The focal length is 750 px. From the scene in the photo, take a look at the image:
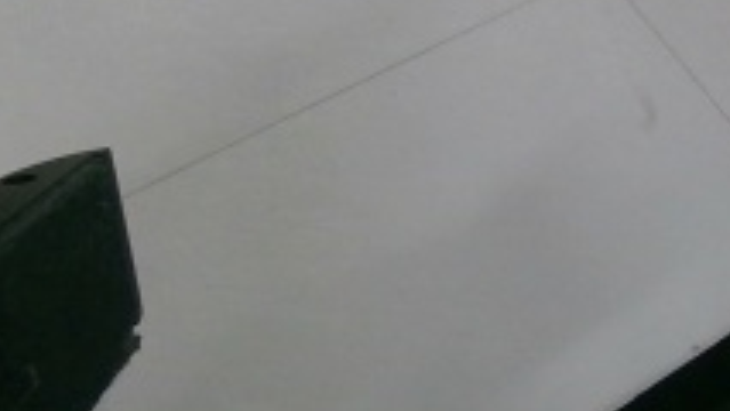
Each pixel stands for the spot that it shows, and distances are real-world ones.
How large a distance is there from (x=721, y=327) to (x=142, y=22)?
0.566 feet

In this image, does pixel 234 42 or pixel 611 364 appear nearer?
pixel 611 364

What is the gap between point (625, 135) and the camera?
0.649ft

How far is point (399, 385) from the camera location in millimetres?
170

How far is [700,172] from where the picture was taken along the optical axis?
0.193 m

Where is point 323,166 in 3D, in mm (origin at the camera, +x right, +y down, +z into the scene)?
(-10, -10, 194)

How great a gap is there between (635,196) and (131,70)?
0.137 m

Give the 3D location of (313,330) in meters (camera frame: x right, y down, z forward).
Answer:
(-0.012, 0.030, 0.176)

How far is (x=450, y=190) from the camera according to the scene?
0.191 m

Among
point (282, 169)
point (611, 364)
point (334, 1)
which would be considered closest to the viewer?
point (611, 364)

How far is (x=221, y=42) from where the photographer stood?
0.210 meters

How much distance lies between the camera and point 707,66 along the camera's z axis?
0.207 m

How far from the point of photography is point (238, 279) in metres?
0.182

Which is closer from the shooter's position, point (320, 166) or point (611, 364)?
point (611, 364)

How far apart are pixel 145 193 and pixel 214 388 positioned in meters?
0.053

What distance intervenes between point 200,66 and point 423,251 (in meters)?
0.079

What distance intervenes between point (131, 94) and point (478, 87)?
0.091 metres

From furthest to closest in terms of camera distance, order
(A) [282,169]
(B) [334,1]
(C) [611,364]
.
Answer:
(B) [334,1] > (A) [282,169] > (C) [611,364]

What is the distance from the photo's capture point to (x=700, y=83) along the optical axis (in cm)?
20.5

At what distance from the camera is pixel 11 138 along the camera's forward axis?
197mm

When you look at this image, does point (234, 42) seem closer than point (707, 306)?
No

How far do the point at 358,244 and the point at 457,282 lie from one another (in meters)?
0.026

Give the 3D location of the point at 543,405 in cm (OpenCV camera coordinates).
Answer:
(4.2, 4.7, 16.8)
